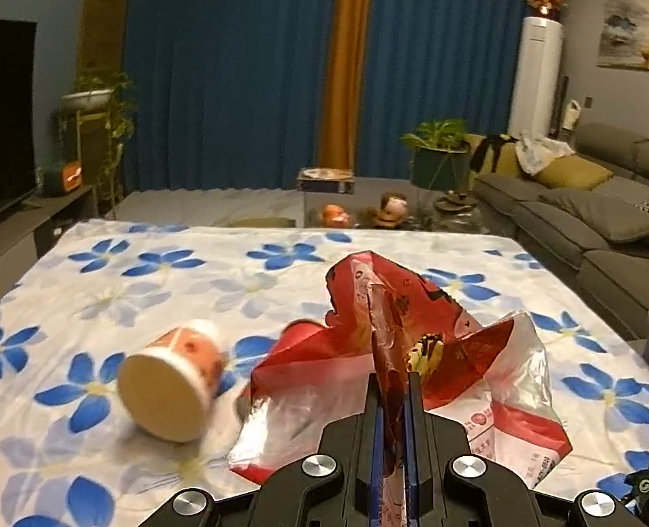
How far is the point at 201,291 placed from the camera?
1.565ft

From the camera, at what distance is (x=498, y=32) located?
2936 mm

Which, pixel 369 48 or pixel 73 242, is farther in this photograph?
pixel 369 48

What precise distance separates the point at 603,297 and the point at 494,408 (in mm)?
1551

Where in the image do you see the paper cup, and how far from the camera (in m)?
(168,388), 0.255 m

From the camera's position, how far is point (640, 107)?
2.064 meters

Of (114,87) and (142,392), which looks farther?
(114,87)

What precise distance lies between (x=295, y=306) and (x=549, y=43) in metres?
3.386

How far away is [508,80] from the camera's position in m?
3.116

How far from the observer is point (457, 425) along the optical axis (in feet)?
0.287

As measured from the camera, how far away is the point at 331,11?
2840mm

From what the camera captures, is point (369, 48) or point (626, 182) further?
point (369, 48)

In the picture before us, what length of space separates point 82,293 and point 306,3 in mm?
3124

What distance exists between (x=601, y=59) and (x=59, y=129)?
12.209 feet

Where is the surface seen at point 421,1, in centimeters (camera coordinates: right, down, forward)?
(69.5, -214.7, 283.2)

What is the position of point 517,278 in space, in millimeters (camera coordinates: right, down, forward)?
(274, 19, 548)

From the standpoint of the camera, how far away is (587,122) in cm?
266.2

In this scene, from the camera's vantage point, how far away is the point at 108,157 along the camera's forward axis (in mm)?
2114
